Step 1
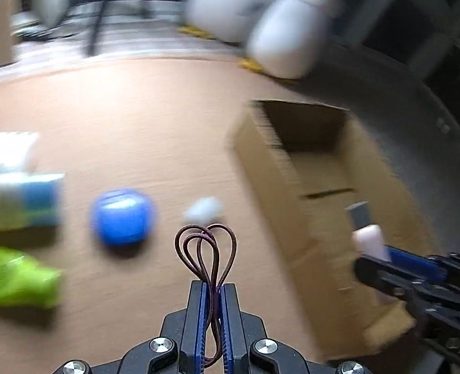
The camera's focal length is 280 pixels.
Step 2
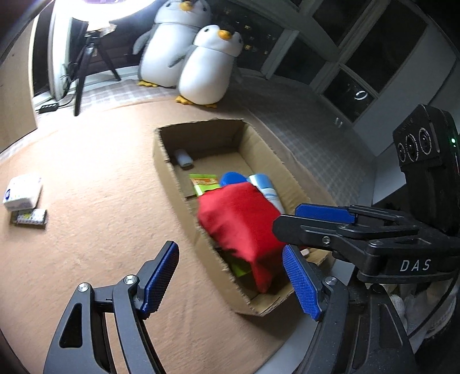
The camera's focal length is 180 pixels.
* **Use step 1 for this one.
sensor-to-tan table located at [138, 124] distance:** 31.0 cm.
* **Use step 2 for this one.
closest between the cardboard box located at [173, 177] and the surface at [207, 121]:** The cardboard box located at [173, 177].
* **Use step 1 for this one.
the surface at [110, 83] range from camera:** 33.4 cm.
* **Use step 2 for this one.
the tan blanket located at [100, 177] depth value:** 23.0 cm.
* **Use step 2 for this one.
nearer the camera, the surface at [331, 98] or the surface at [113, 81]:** The surface at [113, 81].
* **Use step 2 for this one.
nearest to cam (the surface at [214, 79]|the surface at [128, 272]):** The surface at [128, 272].
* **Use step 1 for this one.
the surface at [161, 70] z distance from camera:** 38.5 cm.
